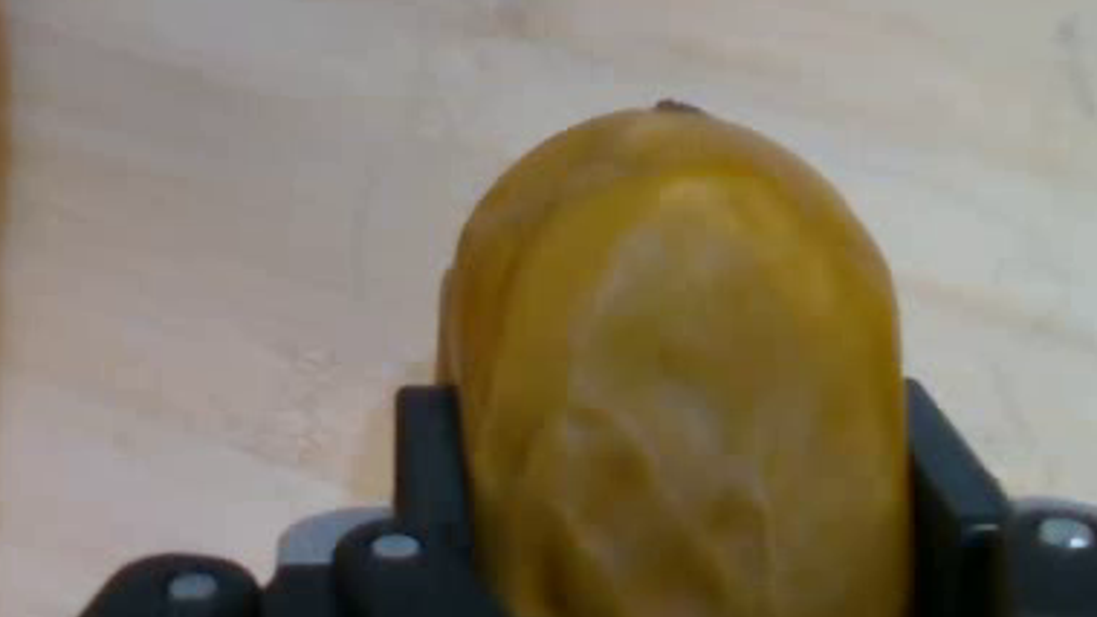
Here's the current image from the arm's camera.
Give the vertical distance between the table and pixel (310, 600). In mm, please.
186mm

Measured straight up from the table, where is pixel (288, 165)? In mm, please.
0mm

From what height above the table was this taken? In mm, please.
328mm

